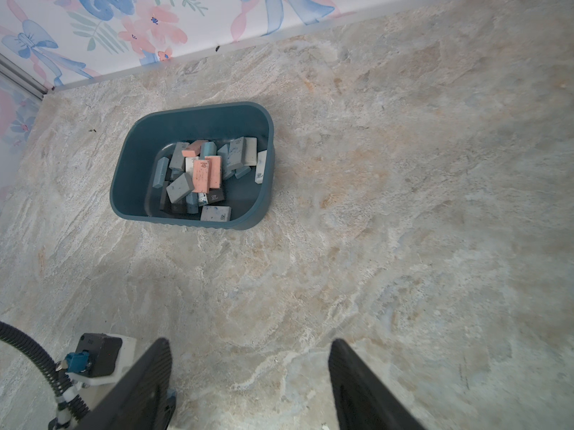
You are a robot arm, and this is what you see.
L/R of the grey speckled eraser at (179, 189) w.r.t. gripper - Left
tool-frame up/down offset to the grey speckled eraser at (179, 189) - 3.6 centimetres down
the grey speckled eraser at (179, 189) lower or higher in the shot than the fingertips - Higher
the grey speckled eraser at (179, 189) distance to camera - 34.8 centimetres
